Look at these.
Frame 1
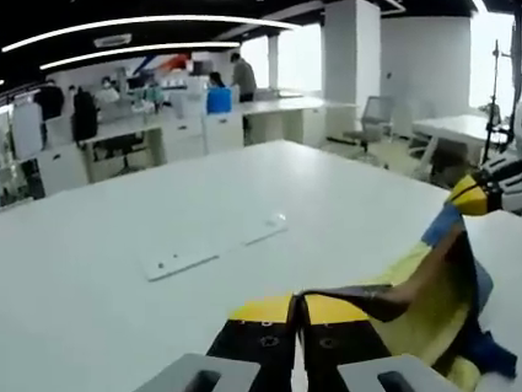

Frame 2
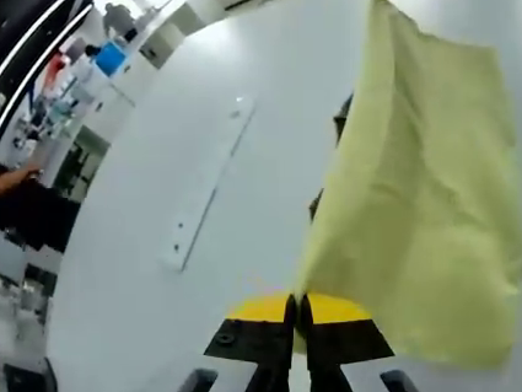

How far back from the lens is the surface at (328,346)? 0.071 metres
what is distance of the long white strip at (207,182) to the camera 0.382 metres
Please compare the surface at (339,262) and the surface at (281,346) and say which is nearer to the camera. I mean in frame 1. the surface at (281,346)
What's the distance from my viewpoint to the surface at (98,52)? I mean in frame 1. 4.642 metres
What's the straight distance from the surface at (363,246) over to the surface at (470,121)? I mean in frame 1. 3.137 metres
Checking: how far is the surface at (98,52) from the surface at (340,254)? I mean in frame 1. 6.829 metres
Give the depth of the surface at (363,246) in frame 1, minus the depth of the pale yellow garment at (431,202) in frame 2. 0.235 metres
